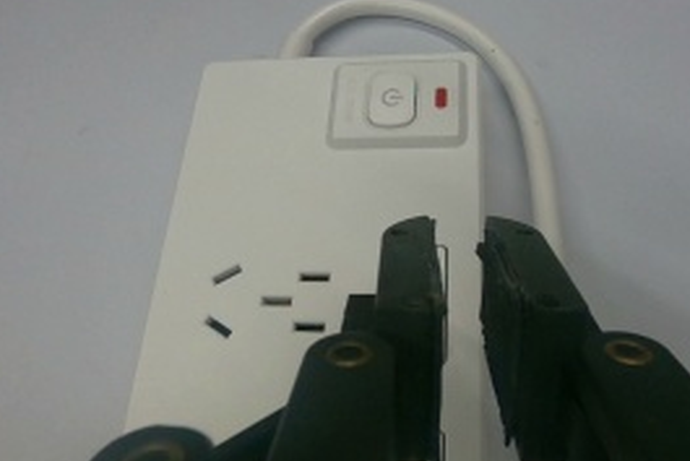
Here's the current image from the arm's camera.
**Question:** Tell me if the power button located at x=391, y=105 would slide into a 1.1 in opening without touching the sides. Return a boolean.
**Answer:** True

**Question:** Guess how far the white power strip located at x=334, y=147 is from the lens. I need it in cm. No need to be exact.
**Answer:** 16 cm or so.

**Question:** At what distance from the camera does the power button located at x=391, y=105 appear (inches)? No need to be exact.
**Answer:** 6 in or so.

